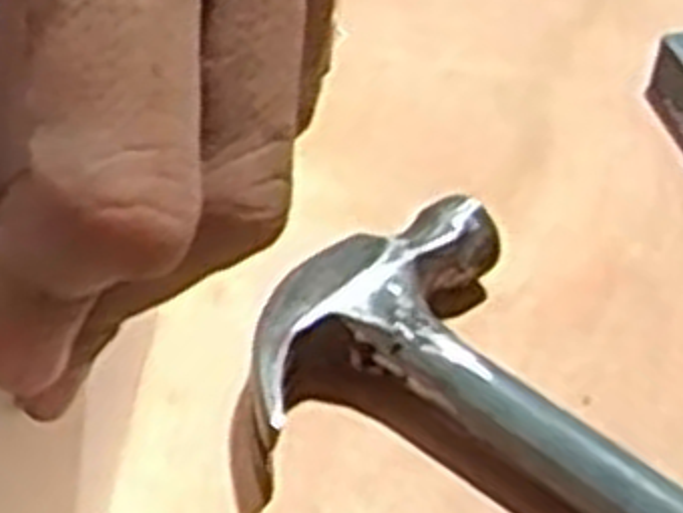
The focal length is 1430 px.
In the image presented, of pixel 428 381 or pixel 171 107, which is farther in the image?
pixel 428 381

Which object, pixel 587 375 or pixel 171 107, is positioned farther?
pixel 587 375

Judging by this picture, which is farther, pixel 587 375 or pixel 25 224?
pixel 587 375

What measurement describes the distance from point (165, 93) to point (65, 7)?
0.051 feet

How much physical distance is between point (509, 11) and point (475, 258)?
0.171m

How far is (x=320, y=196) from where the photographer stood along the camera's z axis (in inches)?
16.86

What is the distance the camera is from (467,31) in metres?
0.516

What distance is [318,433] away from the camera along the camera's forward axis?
35.5 centimetres

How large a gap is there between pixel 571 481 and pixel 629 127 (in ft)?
0.564

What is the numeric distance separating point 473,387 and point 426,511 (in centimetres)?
3.2

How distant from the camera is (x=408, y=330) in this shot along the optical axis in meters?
0.361

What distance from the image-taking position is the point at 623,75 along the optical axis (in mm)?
496

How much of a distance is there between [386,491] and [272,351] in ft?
0.142

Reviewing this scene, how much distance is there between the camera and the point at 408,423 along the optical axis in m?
0.359

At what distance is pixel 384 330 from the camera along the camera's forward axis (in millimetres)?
360

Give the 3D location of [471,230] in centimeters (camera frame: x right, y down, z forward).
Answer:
(3.5, -0.7, 39.2)

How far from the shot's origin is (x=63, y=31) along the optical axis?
163mm

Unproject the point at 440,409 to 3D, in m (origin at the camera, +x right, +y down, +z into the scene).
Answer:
(0.024, 0.037, 0.355)

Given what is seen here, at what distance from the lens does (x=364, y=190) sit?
0.433 m

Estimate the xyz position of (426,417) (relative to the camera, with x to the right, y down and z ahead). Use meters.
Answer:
(0.021, 0.040, 0.358)

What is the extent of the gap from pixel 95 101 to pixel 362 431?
0.690ft
